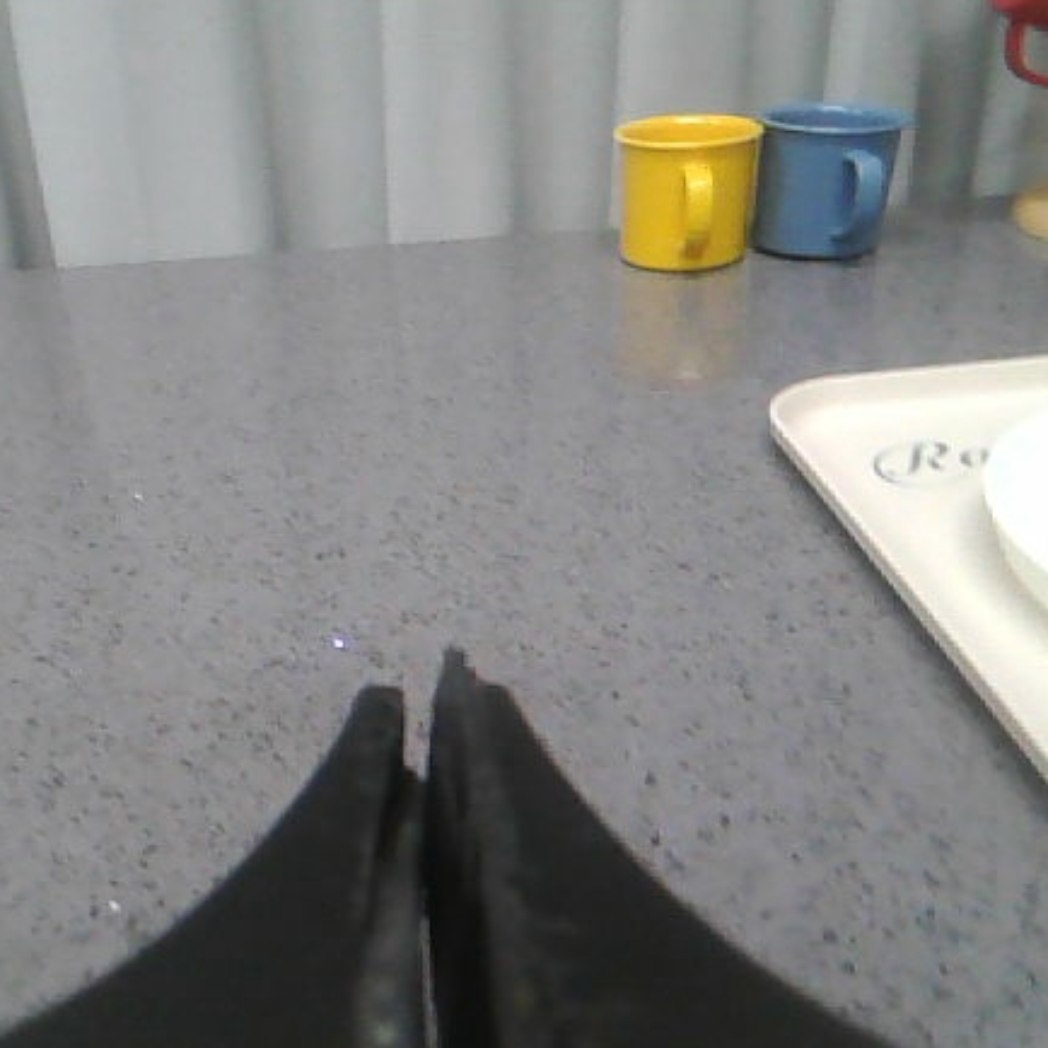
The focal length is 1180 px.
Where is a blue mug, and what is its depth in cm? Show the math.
Location: (827, 160)
Endpoints: (760, 177), (887, 185)
Span in pixels = √((887 − 760)² + (185 − 177)²) = 127 px
True span ≈ 6.5 cm
Distance = focal length × true span ÷ span in pixels = 1180 × 6.5 ÷ 127 = 60.4 cm
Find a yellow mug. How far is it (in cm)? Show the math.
Location: (691, 165)
Endpoints: (624, 191), (754, 191)
Span in pixels = 754 − 624 = 130 px
True span ≈ 6.7 cm
Distance = focal length × true span ÷ span in pixels = 1180 × 6.7 ÷ 130 = 60.8 cm
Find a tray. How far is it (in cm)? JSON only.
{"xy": [889, 445], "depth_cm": 41.8}
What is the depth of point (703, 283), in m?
0.604
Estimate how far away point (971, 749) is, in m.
0.278
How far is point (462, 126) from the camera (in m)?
0.692
